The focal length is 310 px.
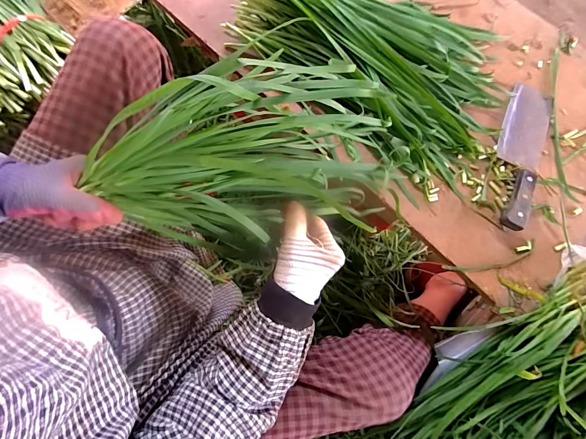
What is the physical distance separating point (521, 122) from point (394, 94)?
0.23 metres

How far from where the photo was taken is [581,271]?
435 millimetres

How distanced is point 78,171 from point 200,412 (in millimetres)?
274

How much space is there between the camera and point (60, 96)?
37.5 centimetres

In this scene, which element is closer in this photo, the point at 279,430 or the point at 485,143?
the point at 279,430

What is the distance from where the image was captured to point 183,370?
1.232 feet

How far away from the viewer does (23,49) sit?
41.9 centimetres

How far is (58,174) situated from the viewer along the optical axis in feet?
1.04

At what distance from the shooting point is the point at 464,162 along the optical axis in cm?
47.3

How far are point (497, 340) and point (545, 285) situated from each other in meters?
0.10

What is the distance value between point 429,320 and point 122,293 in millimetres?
513

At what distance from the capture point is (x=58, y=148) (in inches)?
14.59

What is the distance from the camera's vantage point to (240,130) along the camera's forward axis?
319mm

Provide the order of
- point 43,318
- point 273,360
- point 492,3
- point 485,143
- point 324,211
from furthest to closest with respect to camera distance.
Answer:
1. point 492,3
2. point 485,143
3. point 324,211
4. point 273,360
5. point 43,318

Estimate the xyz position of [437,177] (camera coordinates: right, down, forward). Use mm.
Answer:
(216, -64, 462)

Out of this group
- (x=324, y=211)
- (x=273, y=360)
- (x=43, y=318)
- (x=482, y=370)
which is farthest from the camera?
(x=482, y=370)

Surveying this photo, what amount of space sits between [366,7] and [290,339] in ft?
1.57

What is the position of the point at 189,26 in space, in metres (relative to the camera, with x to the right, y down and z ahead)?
(-0.181, -0.336, 0.536)

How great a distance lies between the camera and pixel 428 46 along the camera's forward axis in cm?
48.0

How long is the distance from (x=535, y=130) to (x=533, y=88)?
0.09m

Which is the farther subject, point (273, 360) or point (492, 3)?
point (492, 3)

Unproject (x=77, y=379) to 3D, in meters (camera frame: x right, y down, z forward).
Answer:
(-0.154, 0.115, 0.220)

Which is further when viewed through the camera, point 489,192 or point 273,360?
point 489,192
